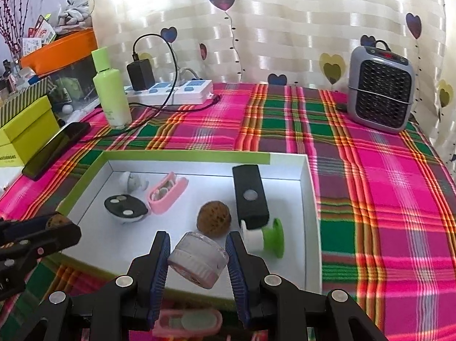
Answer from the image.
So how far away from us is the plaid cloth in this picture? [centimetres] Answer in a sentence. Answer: The distance from the camera to the plaid cloth is 19.9 centimeters.
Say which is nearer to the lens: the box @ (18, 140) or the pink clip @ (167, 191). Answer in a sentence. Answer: When the box @ (18, 140) and the pink clip @ (167, 191) are compared by distance to the camera, the closer is the pink clip.
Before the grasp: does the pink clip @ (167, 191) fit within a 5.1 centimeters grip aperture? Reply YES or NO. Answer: YES.
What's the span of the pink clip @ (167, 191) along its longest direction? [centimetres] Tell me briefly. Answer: Tip to tip, the pink clip @ (167, 191) measures about 4.6 centimeters.
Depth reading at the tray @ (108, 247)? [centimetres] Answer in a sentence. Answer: The tray @ (108, 247) has a depth from the camera of 20.6 centimeters.
